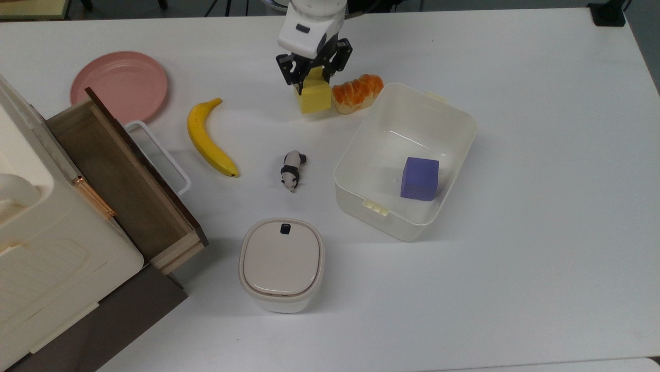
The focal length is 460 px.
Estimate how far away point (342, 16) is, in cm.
72.2
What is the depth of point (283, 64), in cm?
80.7
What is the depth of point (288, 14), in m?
0.707
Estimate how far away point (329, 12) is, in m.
0.692
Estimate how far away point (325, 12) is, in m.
0.690
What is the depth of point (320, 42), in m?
0.705
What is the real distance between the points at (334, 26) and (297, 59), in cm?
11.8
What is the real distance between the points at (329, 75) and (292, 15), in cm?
19.7
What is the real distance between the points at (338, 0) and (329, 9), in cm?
1.8
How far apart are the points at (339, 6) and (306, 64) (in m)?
0.151
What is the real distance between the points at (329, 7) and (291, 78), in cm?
19.0
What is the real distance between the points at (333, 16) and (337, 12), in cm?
0.9
